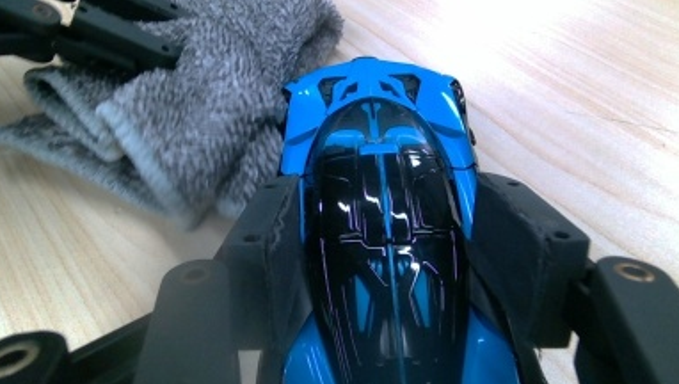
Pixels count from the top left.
Give me the range from the camera to the spot at pixel (573, 118). A rough figure will do. Say it as you would aloud. six inches
Checking: how far is the spot at pixel (459, 178) from my camera right now? A rough figure will do. Say it as you would aloud. four inches
The spot at pixel (603, 168) and the spot at pixel (678, 63): which of them is farther from the lens? the spot at pixel (678, 63)
